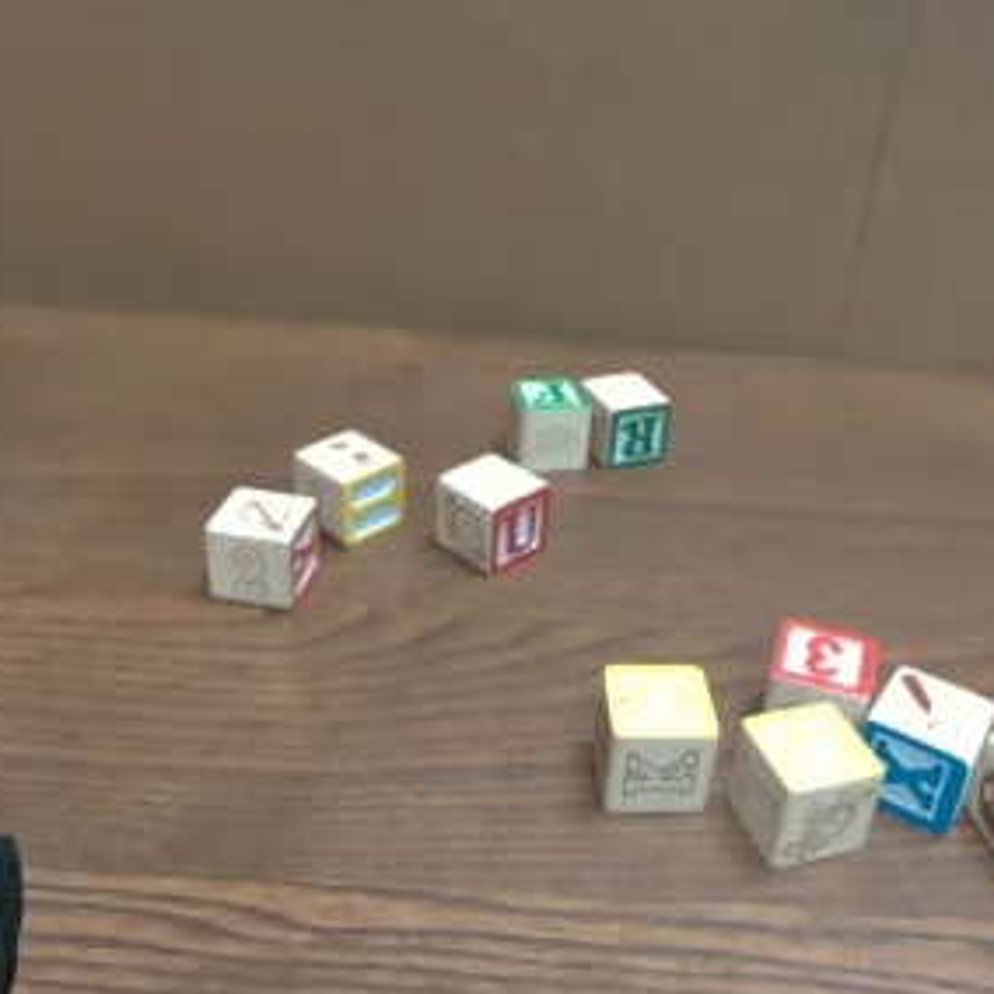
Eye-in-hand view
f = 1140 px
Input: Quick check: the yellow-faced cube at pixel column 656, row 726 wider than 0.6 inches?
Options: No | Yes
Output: Yes
